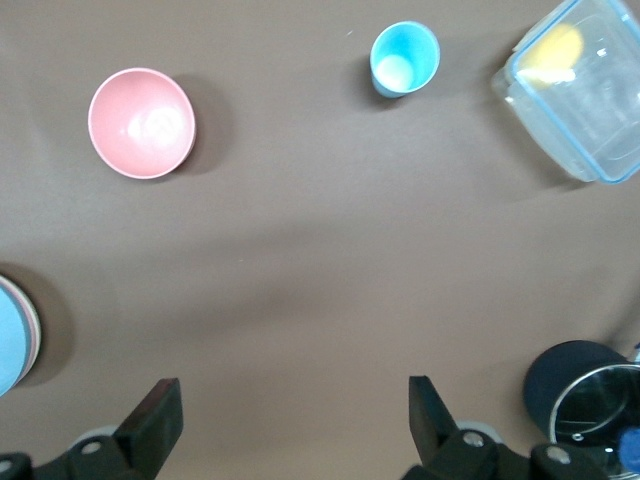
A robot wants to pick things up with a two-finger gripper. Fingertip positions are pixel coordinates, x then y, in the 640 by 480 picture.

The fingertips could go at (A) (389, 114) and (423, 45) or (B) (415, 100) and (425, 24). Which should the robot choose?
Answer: B

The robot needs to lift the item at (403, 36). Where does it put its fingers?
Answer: [[367, 54], [426, 88]]

